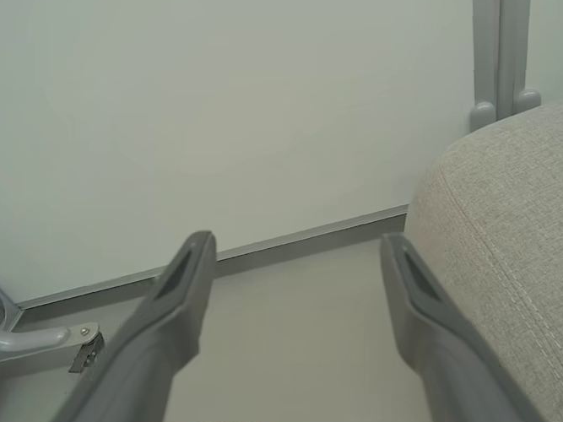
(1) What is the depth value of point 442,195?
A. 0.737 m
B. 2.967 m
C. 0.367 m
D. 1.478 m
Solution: C
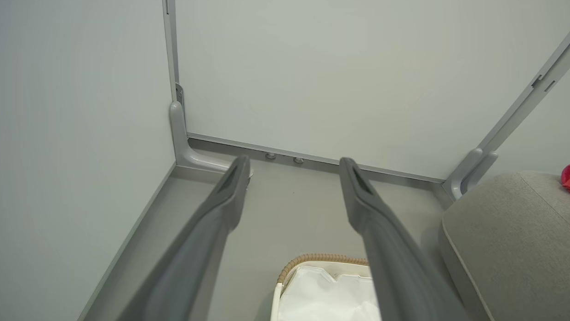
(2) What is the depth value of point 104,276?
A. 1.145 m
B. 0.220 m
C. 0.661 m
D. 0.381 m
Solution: D
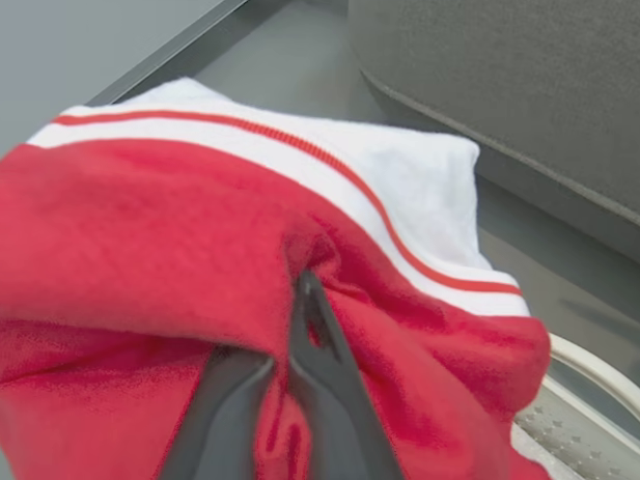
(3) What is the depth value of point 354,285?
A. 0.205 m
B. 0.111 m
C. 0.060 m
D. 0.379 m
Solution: B
